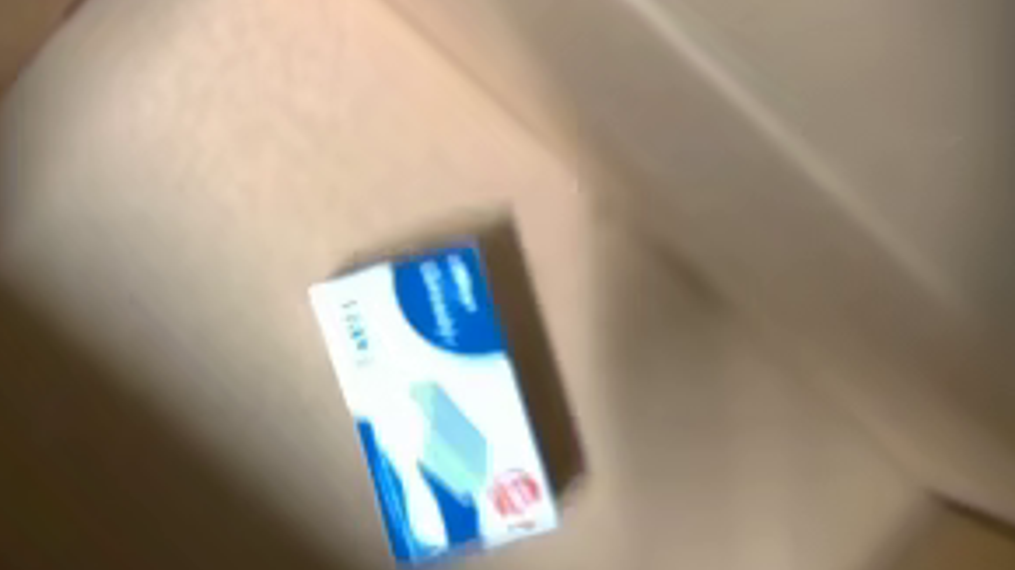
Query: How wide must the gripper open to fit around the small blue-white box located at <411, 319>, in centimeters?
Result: about 3.0 cm
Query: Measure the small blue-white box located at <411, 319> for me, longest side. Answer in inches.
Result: about 2.1 in
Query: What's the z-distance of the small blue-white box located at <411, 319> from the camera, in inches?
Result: about 8.0 in
